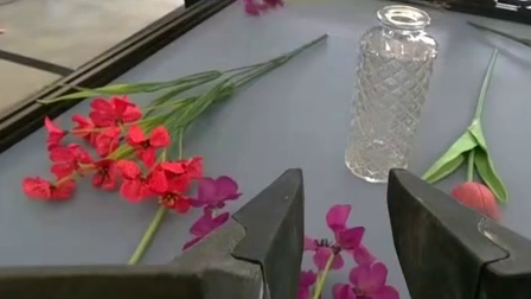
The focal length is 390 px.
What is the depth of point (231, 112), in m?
0.38
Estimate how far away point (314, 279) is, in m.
0.21
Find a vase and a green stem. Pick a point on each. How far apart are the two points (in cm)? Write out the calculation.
Vase: pixel (397, 46), depth ≈ 25.2 cm
Green stem: pixel (153, 228), depth ≈ 26.5 cm
Gap in the image plane ≈ 20.7 cm
Depth gap = 26.5 − 25.2 = 1.3 cm
Total distance = √(gap in the image plane² + depth gap²) = √(20.7² + 1.3²) = 20.7 cm
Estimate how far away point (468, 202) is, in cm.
27.0
